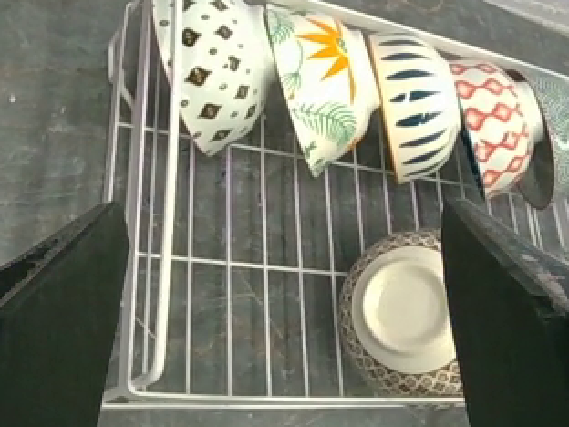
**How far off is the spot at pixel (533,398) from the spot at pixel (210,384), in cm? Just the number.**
39.7

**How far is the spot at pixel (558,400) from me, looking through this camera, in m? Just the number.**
0.087

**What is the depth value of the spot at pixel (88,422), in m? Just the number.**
0.124

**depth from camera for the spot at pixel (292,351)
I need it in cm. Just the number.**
51.2

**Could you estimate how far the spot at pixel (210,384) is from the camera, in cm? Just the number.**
47.5

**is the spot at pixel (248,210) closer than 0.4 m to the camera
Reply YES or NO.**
NO.

